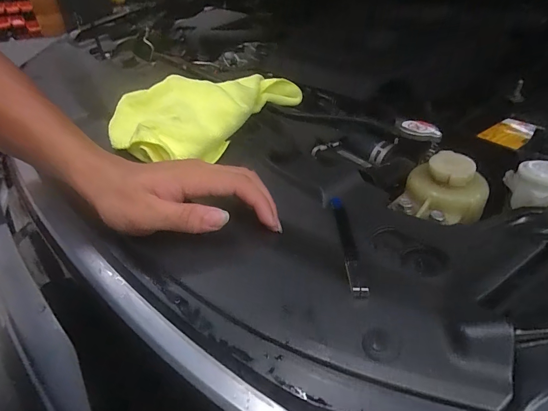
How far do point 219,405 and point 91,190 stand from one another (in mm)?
201

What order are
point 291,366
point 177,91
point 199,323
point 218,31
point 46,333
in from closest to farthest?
point 291,366, point 199,323, point 46,333, point 177,91, point 218,31

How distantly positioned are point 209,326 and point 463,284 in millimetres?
171

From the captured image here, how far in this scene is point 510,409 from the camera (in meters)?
0.167

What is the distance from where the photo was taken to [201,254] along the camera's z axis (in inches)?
10.71

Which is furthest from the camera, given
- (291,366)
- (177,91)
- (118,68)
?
(118,68)

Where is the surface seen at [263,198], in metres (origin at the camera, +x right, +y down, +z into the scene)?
(-0.008, -0.005, 0.289)

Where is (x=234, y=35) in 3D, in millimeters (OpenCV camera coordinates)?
(-91, -393, 814)

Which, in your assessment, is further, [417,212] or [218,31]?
[218,31]

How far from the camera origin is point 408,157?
16.52 inches

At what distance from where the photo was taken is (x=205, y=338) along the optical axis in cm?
22.6

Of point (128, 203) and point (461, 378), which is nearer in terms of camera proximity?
point (461, 378)

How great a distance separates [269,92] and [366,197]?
0.268 m

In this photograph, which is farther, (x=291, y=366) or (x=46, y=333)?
(x=46, y=333)

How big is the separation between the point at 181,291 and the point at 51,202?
0.665 ft

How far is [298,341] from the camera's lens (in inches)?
8.20

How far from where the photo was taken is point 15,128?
1.076ft

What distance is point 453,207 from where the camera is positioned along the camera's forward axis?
0.325m

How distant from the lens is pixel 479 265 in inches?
9.81

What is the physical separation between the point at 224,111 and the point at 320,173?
0.149 meters

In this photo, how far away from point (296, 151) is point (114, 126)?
0.224m

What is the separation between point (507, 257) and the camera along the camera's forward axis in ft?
0.807

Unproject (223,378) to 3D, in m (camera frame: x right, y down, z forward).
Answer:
(-0.030, 0.101, 0.207)
